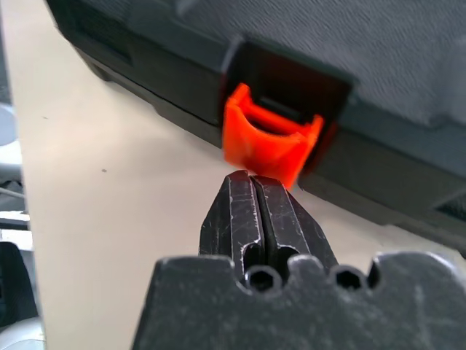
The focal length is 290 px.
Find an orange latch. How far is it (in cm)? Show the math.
Location: (271, 142)
Opposite edges: (223, 118), (309, 154)
Span in pixels = sqrt((309 - 223)^2 + (154 - 118)^2) = 93 px
Real span ≈ 2.9 cm
Distance from the camera = focal length * real span / span in pixels = 290 * 2.9 / 93 = 9.0 cm
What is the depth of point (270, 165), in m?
0.094
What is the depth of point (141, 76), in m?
0.117
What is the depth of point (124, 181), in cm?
13.6
